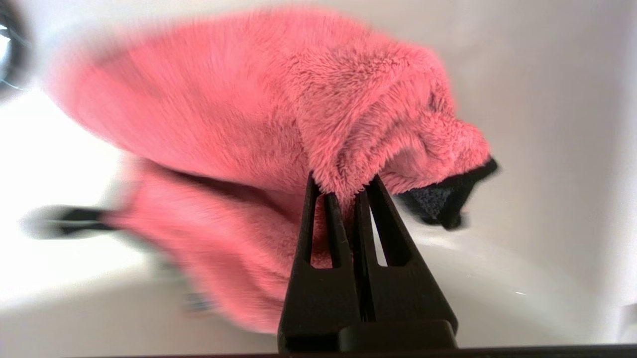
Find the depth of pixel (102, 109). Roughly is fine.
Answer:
6 inches
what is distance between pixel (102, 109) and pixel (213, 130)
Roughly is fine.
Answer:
2 inches
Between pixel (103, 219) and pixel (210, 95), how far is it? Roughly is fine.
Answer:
5 inches
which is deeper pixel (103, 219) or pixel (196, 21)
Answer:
Pixel (103, 219)
